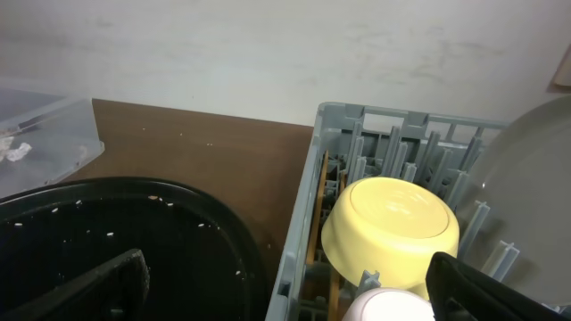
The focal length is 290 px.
Q1. Say which is more distant from the camera: the spot at (x=51, y=128) or the spot at (x=464, y=273).
A) the spot at (x=51, y=128)
B) the spot at (x=464, y=273)
A1. A

Q2. Say which is more distant from the camera: the spot at (x=173, y=185) or the spot at (x=389, y=233).
A) the spot at (x=173, y=185)
B) the spot at (x=389, y=233)
A2. A

Q3. Say which is more distant from the camera: the spot at (x=508, y=249) or the spot at (x=331, y=201).
A) the spot at (x=508, y=249)
B) the spot at (x=331, y=201)
A3. B

Q4. How long would a straight line from the spot at (x=464, y=273) to the spot at (x=279, y=243) be?
A) 27.3 cm
B) 9.6 cm
C) 16.2 cm
D) 46.0 cm
A4. A

Q5. Depth reading at the spot at (x=279, y=243)?
A) 92.2 cm
B) 152.7 cm
C) 33.6 cm
D) 55.7 cm
A5. C

Q6. Estimate the real-world distance between the spot at (x=331, y=201) and the spot at (x=51, y=128).
A) 19.0 cm
B) 38.2 cm
C) 9.5 cm
D) 4.7 cm
A6. B

